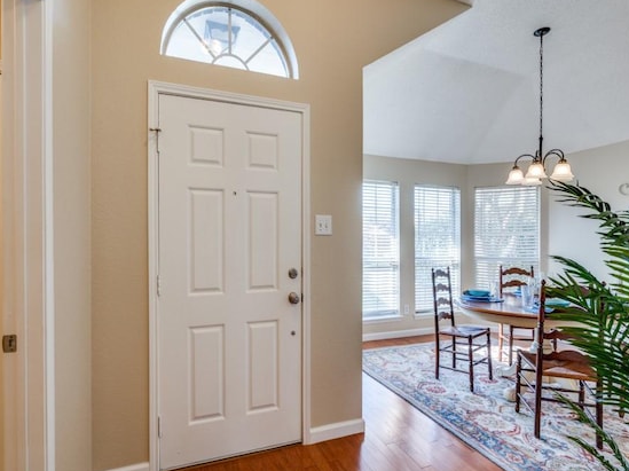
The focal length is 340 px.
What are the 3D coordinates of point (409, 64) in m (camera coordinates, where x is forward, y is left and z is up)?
(3.44, -0.92, 1.66)

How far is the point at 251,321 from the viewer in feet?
6.40

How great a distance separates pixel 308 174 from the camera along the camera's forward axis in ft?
6.84

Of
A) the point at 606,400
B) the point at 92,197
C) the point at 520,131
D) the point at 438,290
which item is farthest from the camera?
the point at 520,131

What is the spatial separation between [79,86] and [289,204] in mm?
1155

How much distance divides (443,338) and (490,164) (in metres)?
2.42

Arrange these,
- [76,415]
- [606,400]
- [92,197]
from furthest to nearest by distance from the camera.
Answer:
[92,197] → [76,415] → [606,400]

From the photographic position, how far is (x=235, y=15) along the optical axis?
207 cm

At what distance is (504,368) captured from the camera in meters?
3.42

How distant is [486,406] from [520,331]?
94.3 inches

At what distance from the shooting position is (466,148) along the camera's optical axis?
15.3 feet

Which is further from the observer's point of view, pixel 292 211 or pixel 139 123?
pixel 292 211

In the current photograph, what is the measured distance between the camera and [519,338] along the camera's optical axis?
3.45m

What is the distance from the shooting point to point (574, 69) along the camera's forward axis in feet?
11.5

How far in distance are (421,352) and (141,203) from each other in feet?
11.0

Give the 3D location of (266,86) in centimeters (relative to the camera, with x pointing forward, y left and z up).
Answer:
(200, 28, 86)

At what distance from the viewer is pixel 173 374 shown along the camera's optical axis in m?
1.77

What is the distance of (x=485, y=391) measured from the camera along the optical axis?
9.44 feet

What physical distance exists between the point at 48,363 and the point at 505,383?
11.0 feet

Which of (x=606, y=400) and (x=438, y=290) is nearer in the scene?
(x=606, y=400)

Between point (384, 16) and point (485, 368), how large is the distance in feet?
10.5

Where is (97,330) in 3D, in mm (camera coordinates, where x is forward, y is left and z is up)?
(1617, 1077, -473)

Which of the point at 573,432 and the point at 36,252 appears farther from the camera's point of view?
the point at 573,432
